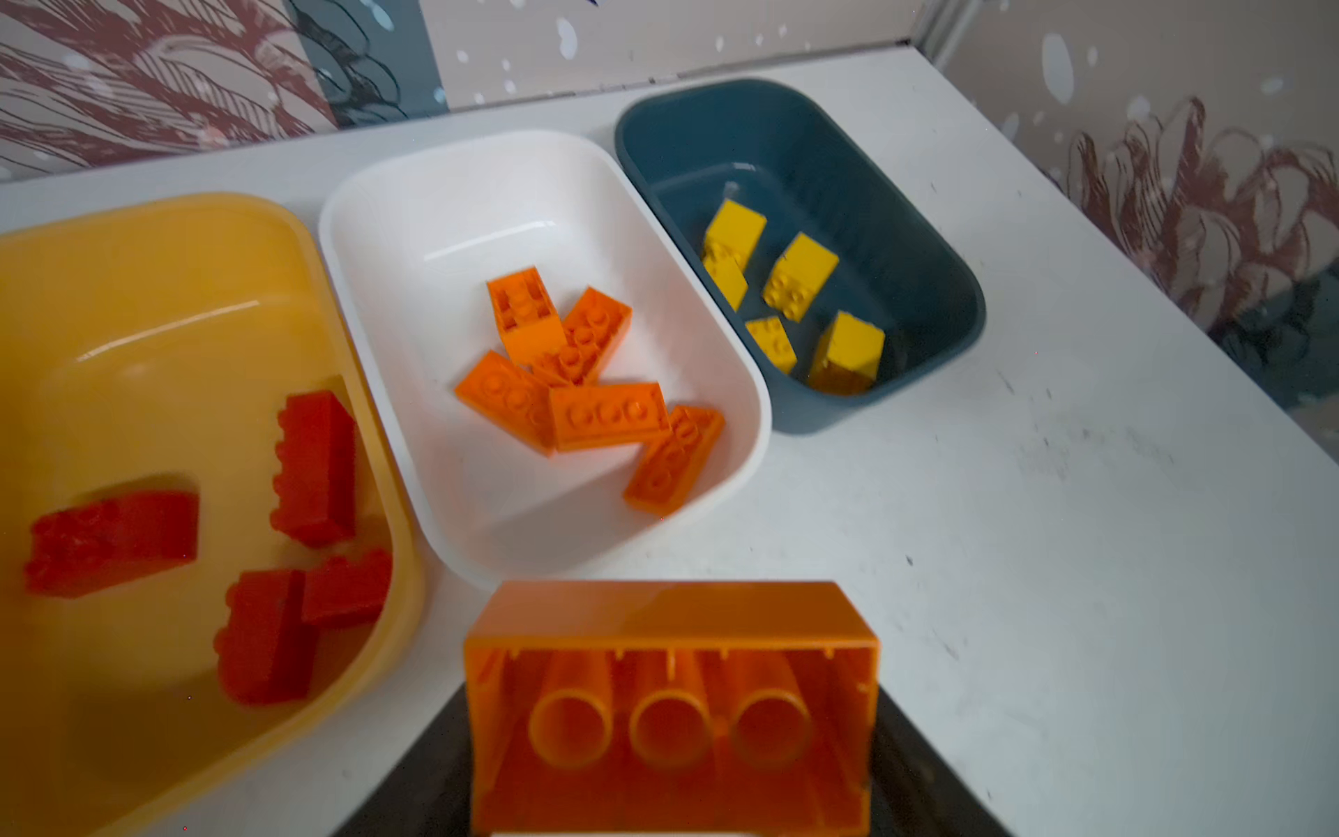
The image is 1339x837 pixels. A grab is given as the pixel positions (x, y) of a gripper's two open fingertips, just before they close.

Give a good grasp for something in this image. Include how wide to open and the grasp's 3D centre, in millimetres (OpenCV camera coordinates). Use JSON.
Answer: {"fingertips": [[762, 269], [824, 311]], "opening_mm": 54, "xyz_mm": [90, -80, 339]}

